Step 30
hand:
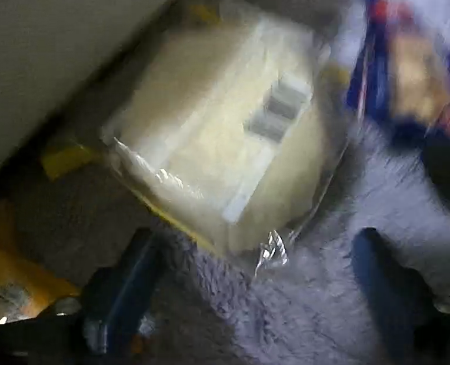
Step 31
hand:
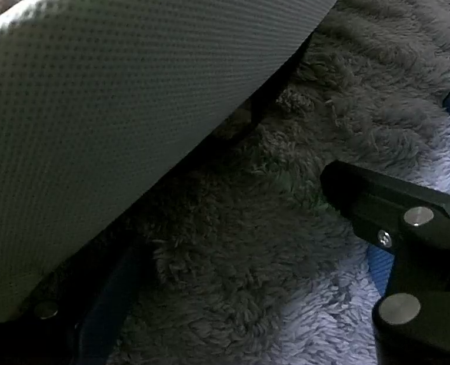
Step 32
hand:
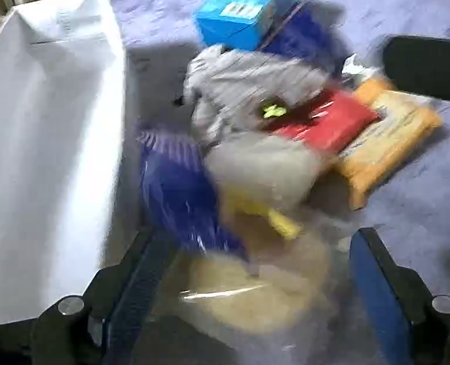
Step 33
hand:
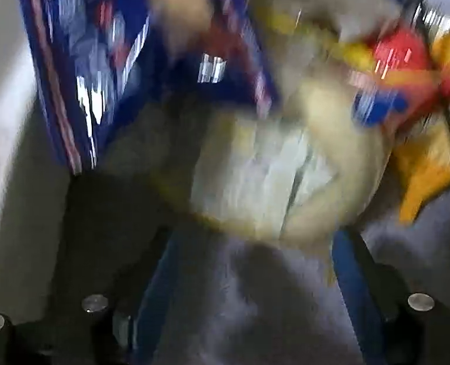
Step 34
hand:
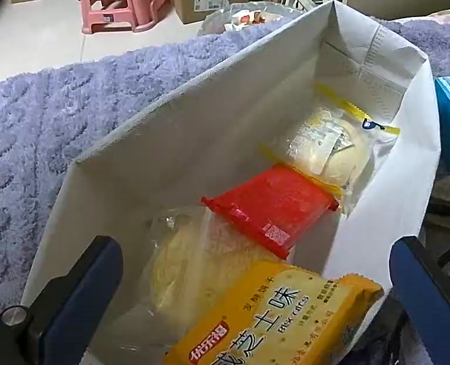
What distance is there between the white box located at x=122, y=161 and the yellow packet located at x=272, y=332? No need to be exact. roughly 14 centimetres
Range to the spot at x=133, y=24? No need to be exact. roughly 119 centimetres
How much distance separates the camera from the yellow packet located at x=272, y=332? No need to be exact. roughly 16 centimetres
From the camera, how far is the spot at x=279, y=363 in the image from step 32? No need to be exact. roughly 23 centimetres
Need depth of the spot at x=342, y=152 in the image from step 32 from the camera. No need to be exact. roughly 26 centimetres
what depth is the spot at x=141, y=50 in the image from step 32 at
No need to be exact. roughly 41 centimetres
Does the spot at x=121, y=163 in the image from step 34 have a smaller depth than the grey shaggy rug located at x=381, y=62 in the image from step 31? no
